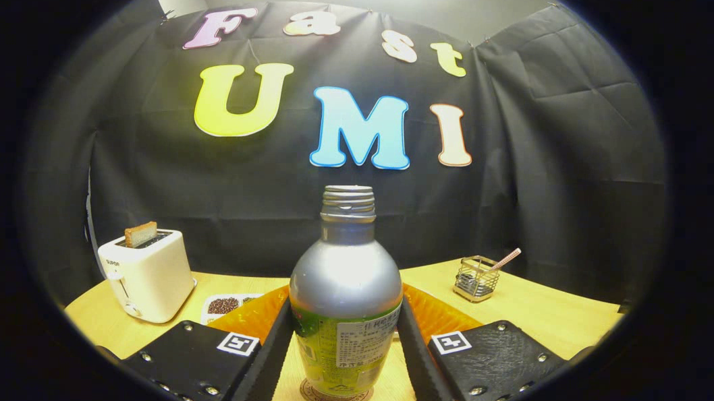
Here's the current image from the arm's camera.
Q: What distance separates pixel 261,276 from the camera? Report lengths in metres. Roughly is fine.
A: around 0.57 m
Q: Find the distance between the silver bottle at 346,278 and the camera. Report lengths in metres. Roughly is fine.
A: around 0.10 m
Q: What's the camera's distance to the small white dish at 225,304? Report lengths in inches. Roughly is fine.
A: around 13 in
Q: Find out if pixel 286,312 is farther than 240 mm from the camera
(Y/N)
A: N
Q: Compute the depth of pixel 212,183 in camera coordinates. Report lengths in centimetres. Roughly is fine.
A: around 52 cm
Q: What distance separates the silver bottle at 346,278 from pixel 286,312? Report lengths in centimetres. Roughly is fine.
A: around 5 cm
